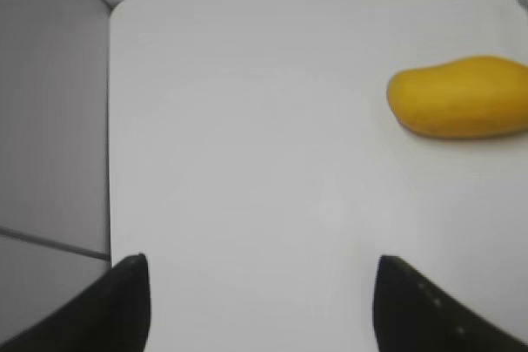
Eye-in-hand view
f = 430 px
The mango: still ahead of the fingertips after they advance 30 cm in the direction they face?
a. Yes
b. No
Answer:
b.
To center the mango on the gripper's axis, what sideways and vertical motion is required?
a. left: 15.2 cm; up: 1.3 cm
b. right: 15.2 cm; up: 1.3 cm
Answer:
b.
